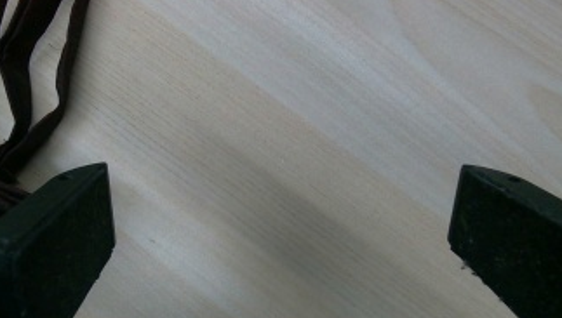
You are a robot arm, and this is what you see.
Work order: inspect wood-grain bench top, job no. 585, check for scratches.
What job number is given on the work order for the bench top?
The job number is 585.
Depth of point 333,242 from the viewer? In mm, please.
About 156 mm
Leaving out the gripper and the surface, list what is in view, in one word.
Strap
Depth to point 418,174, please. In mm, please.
About 159 mm
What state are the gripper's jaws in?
Open, holding nothing.
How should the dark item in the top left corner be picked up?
Pinch its strands together gently.
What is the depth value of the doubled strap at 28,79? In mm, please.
About 150 mm
